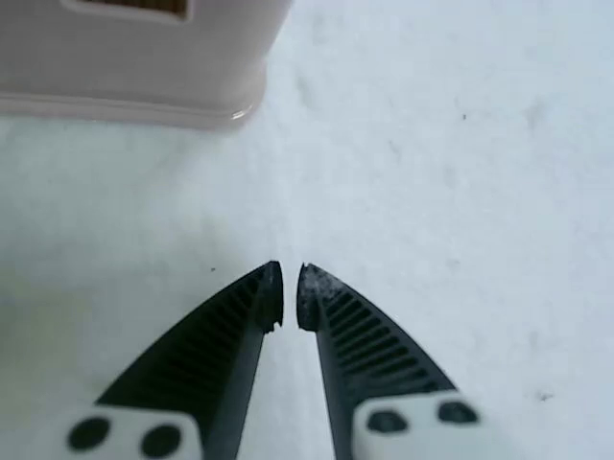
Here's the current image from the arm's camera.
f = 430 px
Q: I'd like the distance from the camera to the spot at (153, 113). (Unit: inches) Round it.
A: 6 in
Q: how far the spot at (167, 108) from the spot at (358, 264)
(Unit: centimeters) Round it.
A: 9 cm
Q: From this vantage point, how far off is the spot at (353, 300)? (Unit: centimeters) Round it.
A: 11 cm
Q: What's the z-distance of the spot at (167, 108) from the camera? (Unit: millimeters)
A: 152 mm
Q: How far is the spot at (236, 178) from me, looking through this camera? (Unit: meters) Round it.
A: 0.16 m
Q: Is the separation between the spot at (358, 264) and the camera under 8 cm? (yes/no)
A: no
